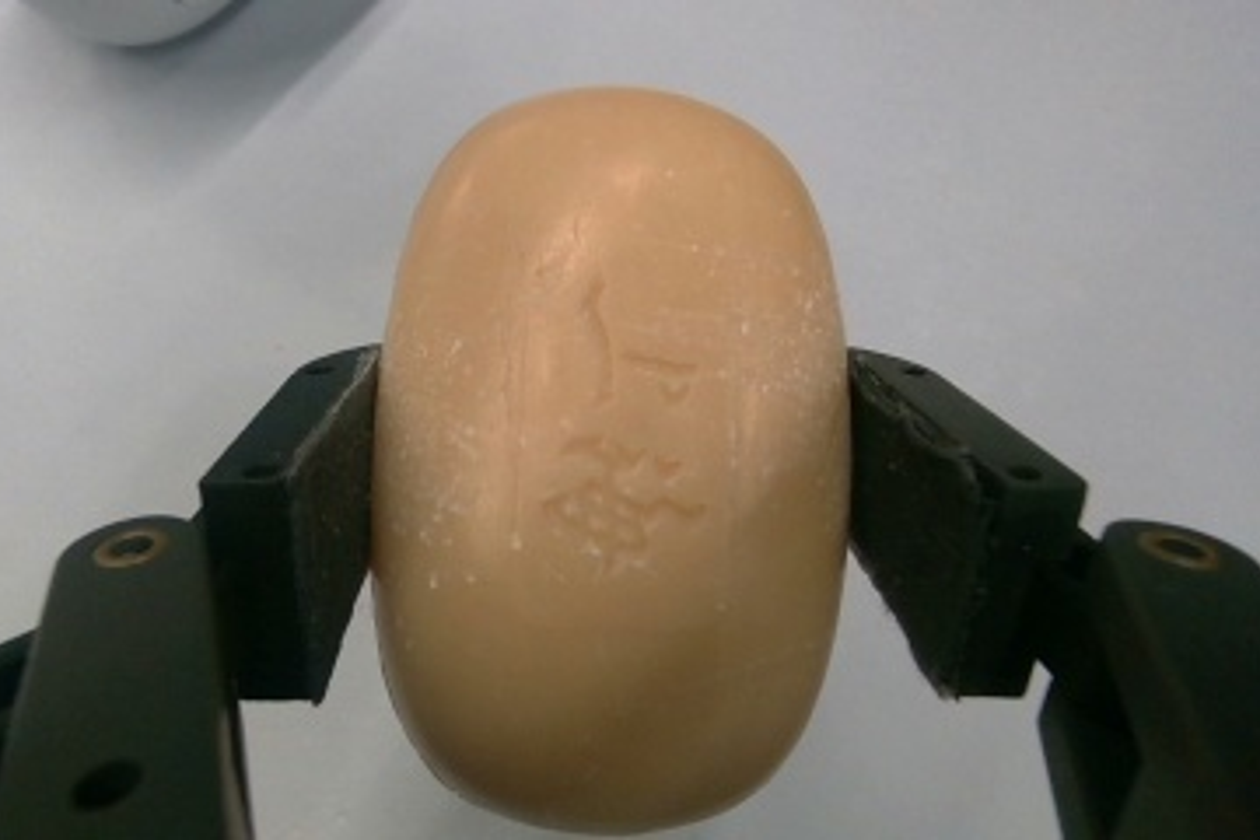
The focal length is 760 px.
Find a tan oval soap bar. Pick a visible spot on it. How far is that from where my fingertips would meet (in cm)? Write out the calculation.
Where the fingertips would meet: at (593, 387), depth ≈ 10.8 cm
Tan oval soap bar: at (614, 404), depth ≈ 7.7 cm
Forward = object depth − fingertip depth = 7.7 − 10.8 = -3.1 cm
Right of the fingertips ≈ 0.1 cm
Down from the fingertips ≈ 0.3 cm
Distance = √(forward² + right² + down²) = √((-3.1)² + 0.1² + 0.3²) = 3.1 cm
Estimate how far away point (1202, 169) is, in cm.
22.0
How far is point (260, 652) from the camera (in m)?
0.074
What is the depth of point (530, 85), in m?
0.228
